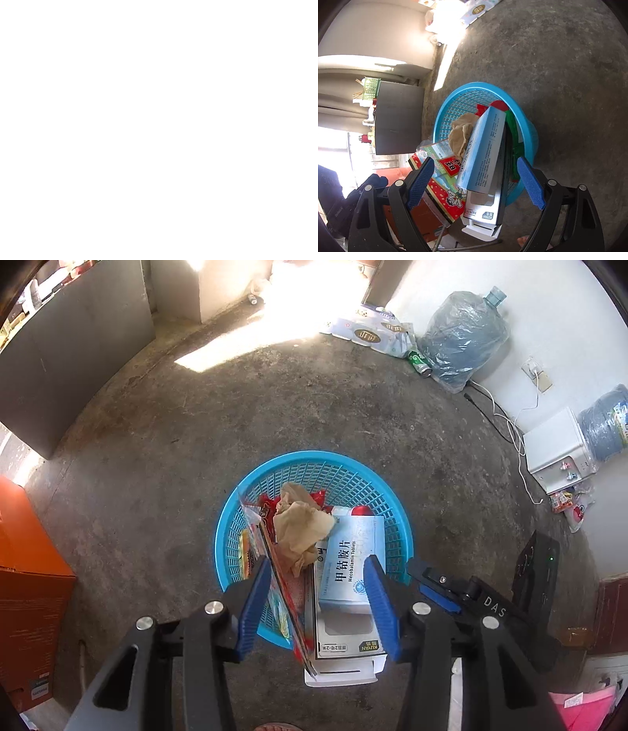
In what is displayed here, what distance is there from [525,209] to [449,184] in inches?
12.84

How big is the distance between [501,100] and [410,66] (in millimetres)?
865

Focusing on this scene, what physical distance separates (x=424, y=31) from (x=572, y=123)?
115.6cm

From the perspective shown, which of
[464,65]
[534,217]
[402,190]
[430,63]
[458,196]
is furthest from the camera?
[430,63]

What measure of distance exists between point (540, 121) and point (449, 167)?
0.933 ft

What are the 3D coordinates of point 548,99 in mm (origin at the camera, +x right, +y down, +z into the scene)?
(217, -85, 304)

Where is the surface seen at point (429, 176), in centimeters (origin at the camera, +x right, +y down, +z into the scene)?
(-4.3, 4.4, 9.6)

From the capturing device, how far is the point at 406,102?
0.781m

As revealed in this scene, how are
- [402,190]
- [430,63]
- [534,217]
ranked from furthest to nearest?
[430,63] > [534,217] > [402,190]

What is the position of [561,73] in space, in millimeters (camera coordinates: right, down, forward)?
(263, -167, 265)

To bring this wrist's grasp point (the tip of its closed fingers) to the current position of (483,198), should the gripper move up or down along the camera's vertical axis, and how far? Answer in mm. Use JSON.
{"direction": "down", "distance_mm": 72}

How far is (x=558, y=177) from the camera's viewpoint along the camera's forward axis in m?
0.271

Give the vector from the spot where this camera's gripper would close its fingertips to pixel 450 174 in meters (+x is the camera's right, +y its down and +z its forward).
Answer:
(-0.052, 0.057, 0.090)

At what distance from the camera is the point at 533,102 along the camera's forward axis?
33.8 centimetres

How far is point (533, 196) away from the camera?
0.071 m

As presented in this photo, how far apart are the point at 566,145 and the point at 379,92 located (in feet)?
3.446

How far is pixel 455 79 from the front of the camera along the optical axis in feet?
1.981

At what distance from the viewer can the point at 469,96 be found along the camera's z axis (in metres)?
0.266

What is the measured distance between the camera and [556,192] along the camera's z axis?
0.188 feet

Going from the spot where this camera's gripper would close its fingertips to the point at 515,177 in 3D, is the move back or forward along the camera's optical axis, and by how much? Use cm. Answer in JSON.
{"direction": "forward", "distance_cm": 4.3}

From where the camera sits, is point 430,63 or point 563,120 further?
point 430,63

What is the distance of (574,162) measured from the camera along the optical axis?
0.797 ft

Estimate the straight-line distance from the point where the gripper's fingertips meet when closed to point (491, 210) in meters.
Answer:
0.084

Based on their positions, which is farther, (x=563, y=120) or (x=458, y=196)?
(x=563, y=120)

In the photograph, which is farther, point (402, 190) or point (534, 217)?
point (534, 217)

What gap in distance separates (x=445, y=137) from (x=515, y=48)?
1.351ft

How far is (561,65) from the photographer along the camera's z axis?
0.261 m
